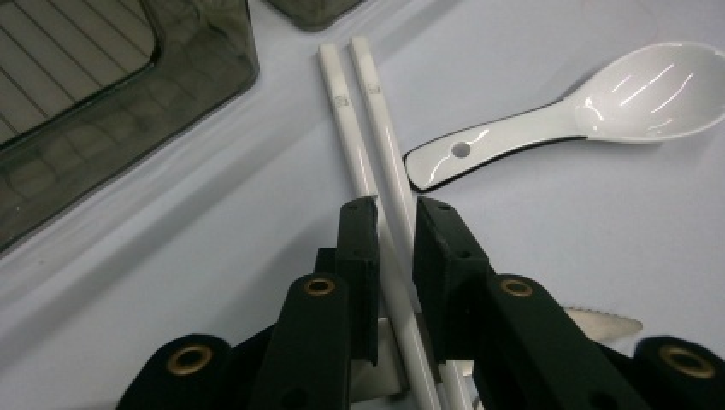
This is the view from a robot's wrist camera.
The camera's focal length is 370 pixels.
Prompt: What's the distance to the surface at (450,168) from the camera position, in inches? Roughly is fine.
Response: 5 inches.

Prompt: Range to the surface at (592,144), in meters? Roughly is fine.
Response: 0.15 meters.

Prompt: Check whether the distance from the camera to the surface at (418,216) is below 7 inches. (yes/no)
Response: Yes.

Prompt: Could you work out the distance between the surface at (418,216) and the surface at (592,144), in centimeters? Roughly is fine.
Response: 10 centimeters.

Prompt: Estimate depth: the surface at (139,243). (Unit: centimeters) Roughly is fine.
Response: 12 centimeters.

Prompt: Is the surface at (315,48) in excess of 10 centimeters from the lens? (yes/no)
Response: Yes.

